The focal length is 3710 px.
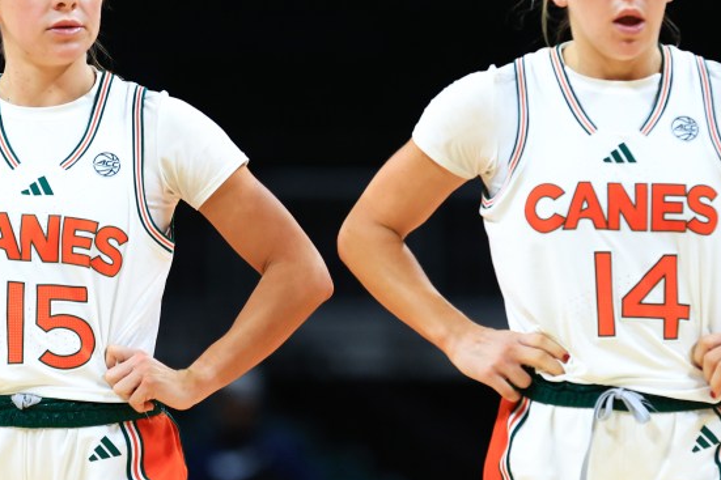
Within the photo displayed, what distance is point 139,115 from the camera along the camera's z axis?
8.16m

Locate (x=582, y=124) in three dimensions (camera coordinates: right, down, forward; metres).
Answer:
(0.47, -0.24, 7.90)

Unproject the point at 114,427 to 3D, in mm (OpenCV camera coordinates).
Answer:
(-522, 397, 7883)

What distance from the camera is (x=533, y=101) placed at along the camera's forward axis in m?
8.04

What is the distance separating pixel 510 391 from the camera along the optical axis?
26.0 feet

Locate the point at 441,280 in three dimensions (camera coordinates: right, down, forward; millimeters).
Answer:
(511, 256, 23416)

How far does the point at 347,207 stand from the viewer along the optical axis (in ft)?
76.4

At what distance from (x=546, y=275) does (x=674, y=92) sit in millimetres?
514

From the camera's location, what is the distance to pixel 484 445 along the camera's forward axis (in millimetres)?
21022

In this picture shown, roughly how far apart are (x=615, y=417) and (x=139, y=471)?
39.8 inches

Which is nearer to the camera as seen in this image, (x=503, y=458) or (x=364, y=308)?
(x=503, y=458)

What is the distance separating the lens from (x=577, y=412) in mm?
7786

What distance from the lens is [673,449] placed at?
7688mm

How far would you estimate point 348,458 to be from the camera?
20.2 meters

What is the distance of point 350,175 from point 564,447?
16431 mm

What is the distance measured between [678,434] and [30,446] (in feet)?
4.44

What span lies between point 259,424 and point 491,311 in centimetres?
485

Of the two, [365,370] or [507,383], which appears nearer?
[507,383]

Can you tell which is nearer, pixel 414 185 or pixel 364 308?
pixel 414 185

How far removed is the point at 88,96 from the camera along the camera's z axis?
8.23m

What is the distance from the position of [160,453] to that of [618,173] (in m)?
1.15
